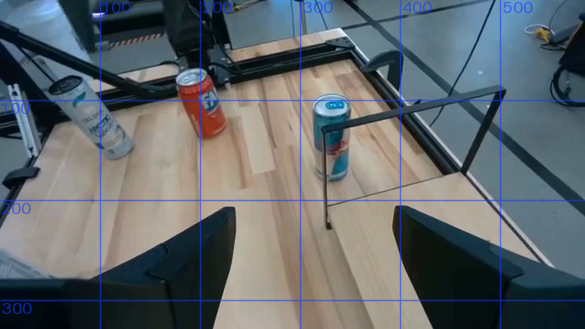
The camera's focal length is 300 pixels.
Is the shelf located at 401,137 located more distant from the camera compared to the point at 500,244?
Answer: yep
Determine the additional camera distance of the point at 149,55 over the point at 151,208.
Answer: 2215 millimetres
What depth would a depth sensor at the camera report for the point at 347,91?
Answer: 650 millimetres
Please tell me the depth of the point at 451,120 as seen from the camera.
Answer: 1799 millimetres
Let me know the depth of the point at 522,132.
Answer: 1667 millimetres
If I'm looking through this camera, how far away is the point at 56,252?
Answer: 445 millimetres
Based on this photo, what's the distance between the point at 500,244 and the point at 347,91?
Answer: 419 millimetres
